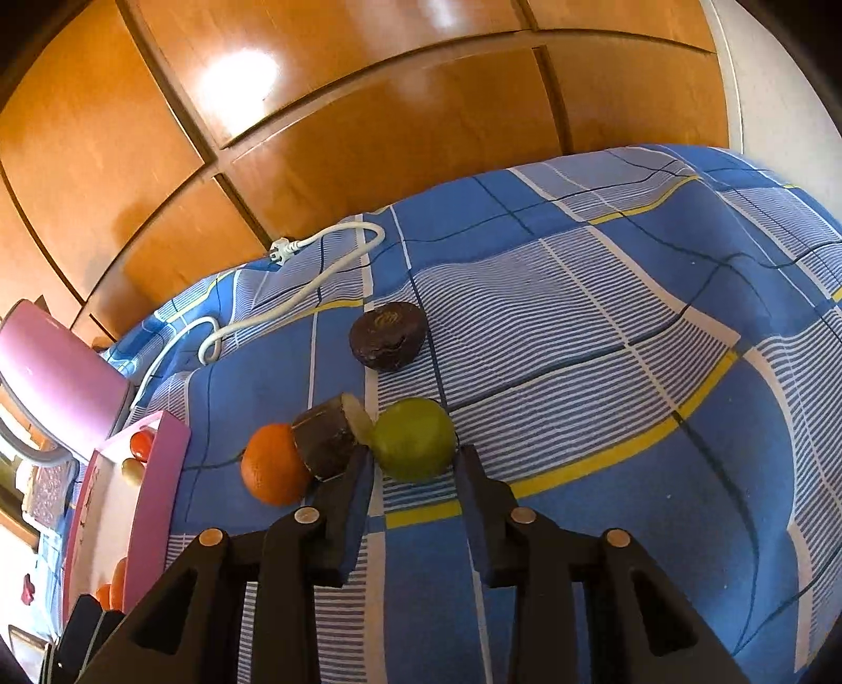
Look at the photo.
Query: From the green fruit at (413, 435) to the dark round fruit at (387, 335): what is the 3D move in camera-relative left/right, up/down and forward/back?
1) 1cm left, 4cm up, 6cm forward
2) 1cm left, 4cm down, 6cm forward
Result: 1)
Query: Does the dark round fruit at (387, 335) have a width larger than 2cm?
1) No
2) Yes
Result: 2)
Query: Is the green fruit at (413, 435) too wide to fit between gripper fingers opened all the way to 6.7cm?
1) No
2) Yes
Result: 1)
